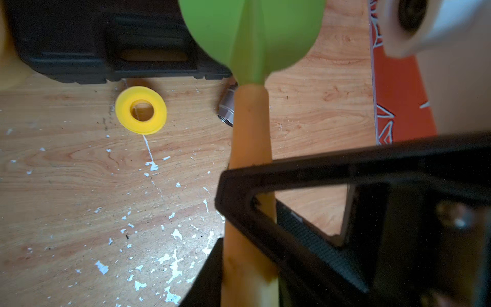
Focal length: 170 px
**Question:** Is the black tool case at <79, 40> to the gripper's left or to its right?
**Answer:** left

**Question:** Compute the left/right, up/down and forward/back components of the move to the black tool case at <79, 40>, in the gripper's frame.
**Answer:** left: 0.165 meters, up: 0.101 meters, forward: 0.133 meters

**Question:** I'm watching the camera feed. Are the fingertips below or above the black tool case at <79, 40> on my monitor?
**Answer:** below

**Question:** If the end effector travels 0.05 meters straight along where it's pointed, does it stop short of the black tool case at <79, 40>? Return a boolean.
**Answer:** true

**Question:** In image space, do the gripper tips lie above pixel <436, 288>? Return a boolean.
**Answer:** true

